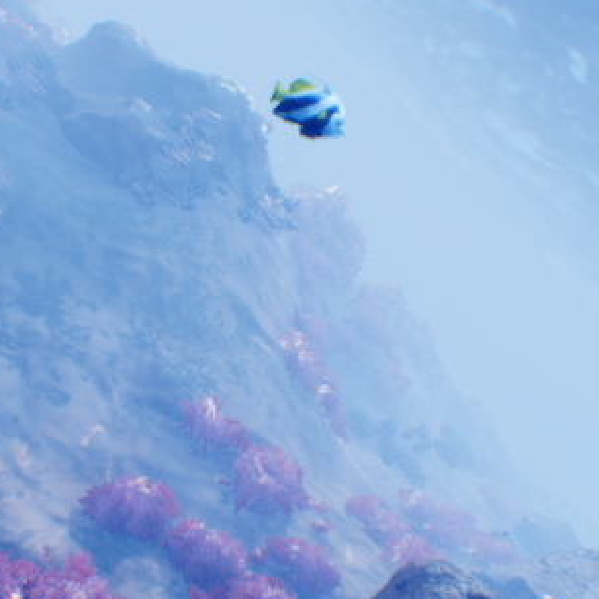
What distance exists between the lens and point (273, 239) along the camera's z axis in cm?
1989

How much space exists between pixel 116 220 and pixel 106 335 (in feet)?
11.1

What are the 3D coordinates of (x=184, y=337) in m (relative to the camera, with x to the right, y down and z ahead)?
(-2.64, 0.88, 13.83)

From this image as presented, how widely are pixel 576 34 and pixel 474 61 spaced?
9675 millimetres

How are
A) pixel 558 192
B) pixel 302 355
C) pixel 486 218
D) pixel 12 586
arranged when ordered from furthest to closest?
1. pixel 486 218
2. pixel 558 192
3. pixel 302 355
4. pixel 12 586

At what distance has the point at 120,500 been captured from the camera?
30.2 feet

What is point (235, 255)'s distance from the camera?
54.4 feet

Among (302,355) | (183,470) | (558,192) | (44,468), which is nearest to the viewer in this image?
(44,468)

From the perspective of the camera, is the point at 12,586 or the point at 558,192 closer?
the point at 12,586

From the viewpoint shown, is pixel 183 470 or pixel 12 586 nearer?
pixel 12 586

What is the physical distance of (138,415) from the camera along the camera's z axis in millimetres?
11544

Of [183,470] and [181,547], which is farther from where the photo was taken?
[183,470]

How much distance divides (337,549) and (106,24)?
15787mm

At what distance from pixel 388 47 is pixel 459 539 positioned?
31.5 metres

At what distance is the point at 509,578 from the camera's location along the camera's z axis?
15.1m

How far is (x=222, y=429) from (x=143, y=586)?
3.84 metres

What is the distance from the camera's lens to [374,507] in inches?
564

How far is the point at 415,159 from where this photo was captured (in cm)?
7232

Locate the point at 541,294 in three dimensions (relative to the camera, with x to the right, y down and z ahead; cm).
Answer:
(2878, -28, 8401)

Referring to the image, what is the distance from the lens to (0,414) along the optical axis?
370 inches

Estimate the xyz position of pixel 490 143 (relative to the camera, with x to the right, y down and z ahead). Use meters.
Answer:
(10.96, -9.20, 40.75)

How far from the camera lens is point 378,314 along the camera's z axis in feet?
87.1

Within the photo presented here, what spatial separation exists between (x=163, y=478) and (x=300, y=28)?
2254 inches
